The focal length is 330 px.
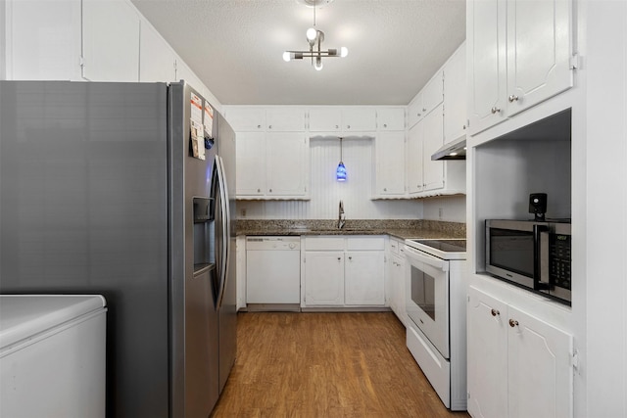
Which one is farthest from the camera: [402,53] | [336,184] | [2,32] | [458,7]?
[336,184]

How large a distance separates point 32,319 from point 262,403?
4.68 feet

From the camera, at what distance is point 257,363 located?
254cm

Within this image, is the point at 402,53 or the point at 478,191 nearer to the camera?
the point at 478,191

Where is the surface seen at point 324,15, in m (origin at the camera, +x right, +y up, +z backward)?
(0.08, 1.33, -2.26)

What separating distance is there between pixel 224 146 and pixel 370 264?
2.37m

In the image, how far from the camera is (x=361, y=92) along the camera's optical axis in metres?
3.68

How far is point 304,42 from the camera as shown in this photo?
103 inches

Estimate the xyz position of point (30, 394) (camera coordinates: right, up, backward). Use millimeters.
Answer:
(-825, -543, -963)

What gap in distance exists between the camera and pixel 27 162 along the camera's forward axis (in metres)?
1.38

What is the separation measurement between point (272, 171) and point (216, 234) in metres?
2.40

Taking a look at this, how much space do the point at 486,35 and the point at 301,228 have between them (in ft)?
10.6

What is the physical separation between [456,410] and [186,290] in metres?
1.69

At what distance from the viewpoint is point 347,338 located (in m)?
3.05

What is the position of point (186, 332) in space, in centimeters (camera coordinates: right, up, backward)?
(-56, -54, -146)

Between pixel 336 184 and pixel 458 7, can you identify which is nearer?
pixel 458 7

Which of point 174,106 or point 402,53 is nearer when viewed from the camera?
point 174,106

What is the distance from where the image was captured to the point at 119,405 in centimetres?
142

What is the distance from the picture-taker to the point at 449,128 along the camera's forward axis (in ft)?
9.31

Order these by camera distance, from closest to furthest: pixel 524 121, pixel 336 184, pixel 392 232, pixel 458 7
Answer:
pixel 524 121 < pixel 458 7 < pixel 392 232 < pixel 336 184

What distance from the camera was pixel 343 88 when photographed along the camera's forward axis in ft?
11.7

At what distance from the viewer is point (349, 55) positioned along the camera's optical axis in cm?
280

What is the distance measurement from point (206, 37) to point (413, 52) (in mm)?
1669
